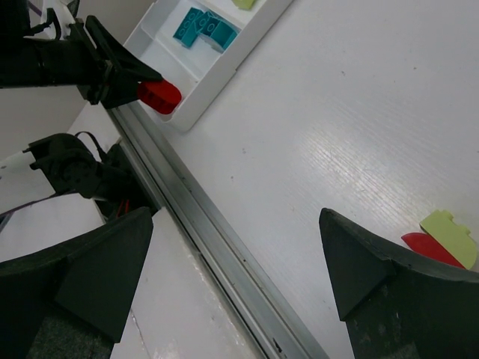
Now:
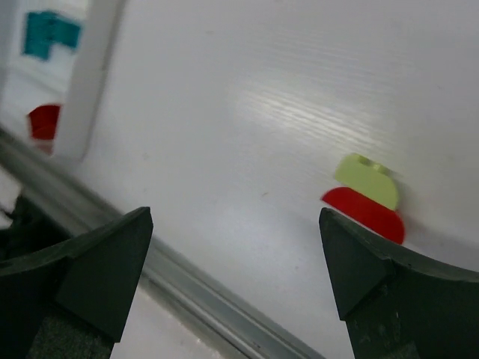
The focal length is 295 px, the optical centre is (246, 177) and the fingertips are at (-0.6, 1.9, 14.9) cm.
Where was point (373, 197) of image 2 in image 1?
[452, 252]
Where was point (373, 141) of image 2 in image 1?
[465, 208]
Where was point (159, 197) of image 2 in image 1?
[242, 187]
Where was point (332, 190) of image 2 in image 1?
[414, 234]
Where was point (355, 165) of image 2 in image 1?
[442, 219]
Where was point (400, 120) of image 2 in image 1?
out of view
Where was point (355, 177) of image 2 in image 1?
[440, 229]
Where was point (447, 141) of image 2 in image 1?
out of view
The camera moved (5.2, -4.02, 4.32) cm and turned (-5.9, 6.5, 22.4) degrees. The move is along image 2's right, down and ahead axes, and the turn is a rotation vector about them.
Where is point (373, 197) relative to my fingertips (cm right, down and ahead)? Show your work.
In image 1: (452, 252)
Lens distortion: small
Corrected for the turn = (452, 252) rotated by (5.9, -6.5, -22.4) degrees = (411, 146)
Shift in y = 146 - 197 = -51 px
Pixels from centre = 146 - 177 = -31 px
Depth = (focal length × move down - pixels from centre × move ahead) / shift = (295 × (-4.02) - (-31) × 4.32) / (-51) = (-1185.9 - (-133.92)) / (-51) = -1051.98 / (-51) = 20.6 cm
Right of the camera = (x - centre x) × depth / focal length = (373 - 246) × 20.6 / 295 = 8.9 cm
Down from the camera = (y - centre y) × depth / focal length = (197 - 177) × 20.6 / 295 = 1.4 cm
From the fingertips = (right, down, depth) - fingertips = (8.9, 1.4, 20.6) - (-0.6, 1.9, 14.9) = (9.5, -0.5, 5.7) cm
Would closing now pinch that exact spot? no
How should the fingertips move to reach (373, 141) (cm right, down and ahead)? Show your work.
In image 1: (465, 208)
Lens distortion: small
Corrected for the turn = (465, 208) rotated by (5.9, -6.5, -22.4) degrees = (409, 103)
Shift in y = 103 - 141 = -38 px
Pixels from centre = 103 - 177 = -74 px
Depth = (focal length × move down - pixels from centre × move ahead) / shift = (295 × (-4.02) - (-74) × 4.32) / (-38) = (-1185.9 - (-319.68)) / (-38) = -866.22 / (-38) = 22.8 cm
Right of the camera = (x - centre x) × depth / focal length = (373 - 246) × 22.8 / 295 = 9.8 cm
Down from the camera = (y - centre y) × depth / focal length = (141 - 177) × 22.8 / 295 = -2.8 cm
From the fingertips = (right, down, depth) - fingertips = (9.8, -2.8, 22.8) - (-0.6, 1.9, 14.9) = (10.4, -4.7, 7.9) cm
Would closing now pinch that exact spot? no
